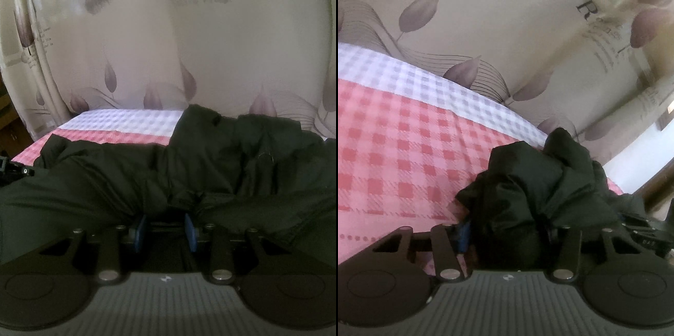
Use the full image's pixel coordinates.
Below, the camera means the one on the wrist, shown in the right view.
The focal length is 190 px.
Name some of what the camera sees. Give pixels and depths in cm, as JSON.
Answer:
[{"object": "checked sheet", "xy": [381, 145], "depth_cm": 14.7}]

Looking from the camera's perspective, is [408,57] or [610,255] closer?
[610,255]

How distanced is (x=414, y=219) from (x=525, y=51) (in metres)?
0.335

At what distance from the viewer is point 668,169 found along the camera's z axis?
0.959m

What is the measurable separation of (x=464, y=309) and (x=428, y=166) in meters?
0.149

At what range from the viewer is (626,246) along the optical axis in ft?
0.235

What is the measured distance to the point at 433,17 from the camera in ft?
0.747

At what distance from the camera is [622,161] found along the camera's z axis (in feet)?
2.316

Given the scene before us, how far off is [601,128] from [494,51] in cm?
35.7

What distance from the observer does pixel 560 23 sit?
0.276 meters

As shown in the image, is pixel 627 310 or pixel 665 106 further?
pixel 665 106

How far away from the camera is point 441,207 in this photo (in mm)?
152

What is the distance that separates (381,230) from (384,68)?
0.246 metres

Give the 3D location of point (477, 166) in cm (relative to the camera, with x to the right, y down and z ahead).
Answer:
(-3.3, -0.2, 22.3)

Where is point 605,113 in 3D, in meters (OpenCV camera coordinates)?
(0.273, -0.151, 0.465)

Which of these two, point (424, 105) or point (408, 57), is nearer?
point (424, 105)

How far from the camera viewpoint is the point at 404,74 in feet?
0.795

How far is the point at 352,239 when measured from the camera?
8.5cm
